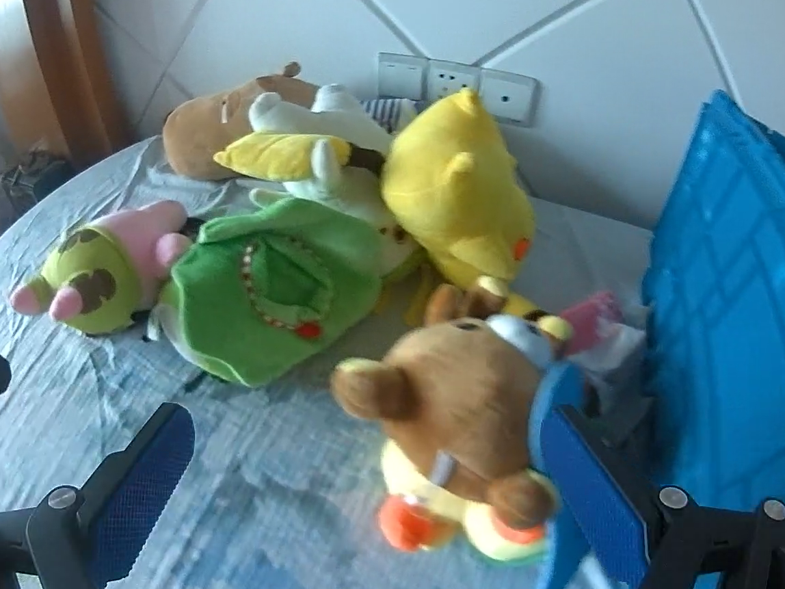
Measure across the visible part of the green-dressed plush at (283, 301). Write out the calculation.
Real size ≈ 16.6 cm
Edge pixels: (216, 219), (322, 349)
Size in pixels = √((322 − 216)² + (349 − 219)²) = 168 px
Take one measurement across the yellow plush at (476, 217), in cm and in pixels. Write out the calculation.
Real size ≈ 18.0 cm
Edge pixels: (413, 120), (514, 276)
Size in pixels = √((514 − 413)² + (276 − 120)²) = 186 px
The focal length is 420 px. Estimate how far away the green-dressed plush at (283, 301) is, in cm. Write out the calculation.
Depth = focal length × real size / size in pixels = 420 × 16.6 / 168 = 41.5 cm
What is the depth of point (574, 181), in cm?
65.1
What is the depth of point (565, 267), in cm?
52.4
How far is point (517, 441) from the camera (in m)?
0.204
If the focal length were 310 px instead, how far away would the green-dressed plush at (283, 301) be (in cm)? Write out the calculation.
Depth = focal length × real size / size in pixels = 310 × 16.6 / 168 = 30.6 cm
